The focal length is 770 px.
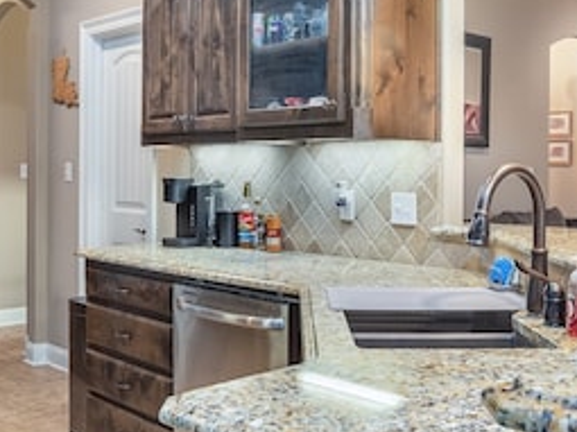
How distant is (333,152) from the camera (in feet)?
10.8

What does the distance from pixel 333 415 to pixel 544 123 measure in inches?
205

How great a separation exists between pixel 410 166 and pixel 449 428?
1927mm

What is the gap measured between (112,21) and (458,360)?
3.36 metres

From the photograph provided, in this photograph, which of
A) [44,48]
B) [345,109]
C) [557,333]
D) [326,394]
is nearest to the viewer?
[326,394]

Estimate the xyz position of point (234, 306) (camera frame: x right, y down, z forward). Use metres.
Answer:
(-0.19, 0.30, 2.71)

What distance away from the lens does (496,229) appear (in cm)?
270

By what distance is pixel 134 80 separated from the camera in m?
4.37

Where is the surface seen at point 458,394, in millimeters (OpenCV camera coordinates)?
(280, 291, 1315)

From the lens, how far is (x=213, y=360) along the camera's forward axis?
2816 mm

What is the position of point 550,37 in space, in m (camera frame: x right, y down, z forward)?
(2.05, -1.41, 5.94)

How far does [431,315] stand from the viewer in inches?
87.6

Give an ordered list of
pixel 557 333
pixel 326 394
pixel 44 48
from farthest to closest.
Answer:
pixel 44 48
pixel 557 333
pixel 326 394

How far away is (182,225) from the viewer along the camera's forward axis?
372cm

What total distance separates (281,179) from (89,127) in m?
1.62

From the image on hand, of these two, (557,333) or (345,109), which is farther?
(345,109)

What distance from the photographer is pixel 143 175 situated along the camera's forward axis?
4381 millimetres

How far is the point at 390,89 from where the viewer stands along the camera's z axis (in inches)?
106

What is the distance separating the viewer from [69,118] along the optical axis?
188 inches

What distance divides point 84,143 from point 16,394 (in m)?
1.48

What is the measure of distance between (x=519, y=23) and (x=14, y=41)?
386 cm

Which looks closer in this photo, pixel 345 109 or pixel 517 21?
pixel 345 109
